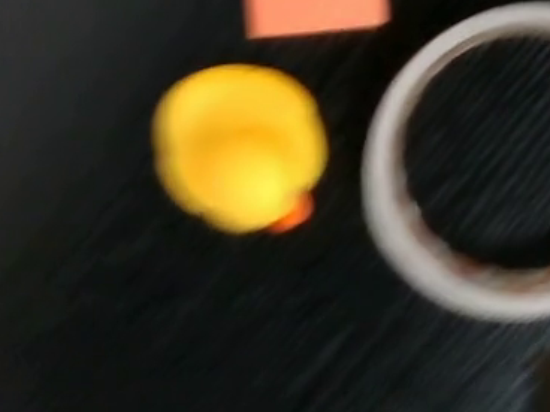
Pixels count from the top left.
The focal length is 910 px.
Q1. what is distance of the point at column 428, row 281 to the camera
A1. ~26.9 cm.

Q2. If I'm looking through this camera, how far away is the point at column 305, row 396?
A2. ~29.2 cm.

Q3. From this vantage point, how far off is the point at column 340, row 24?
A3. ~24.5 cm.

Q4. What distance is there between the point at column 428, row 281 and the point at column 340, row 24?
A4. ~8.1 cm.

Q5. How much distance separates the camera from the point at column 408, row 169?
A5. ~27.9 cm.

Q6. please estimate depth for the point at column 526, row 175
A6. ~27.5 cm.

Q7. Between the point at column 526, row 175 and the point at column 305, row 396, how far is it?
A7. ~9.9 cm.

